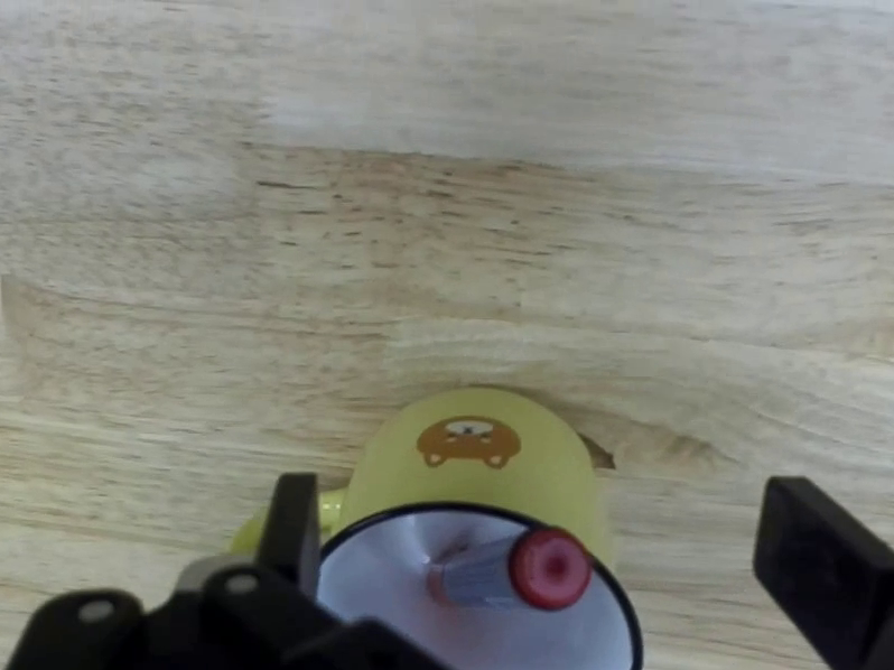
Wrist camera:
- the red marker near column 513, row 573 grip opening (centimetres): 1.6
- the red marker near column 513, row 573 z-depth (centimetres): 18.6
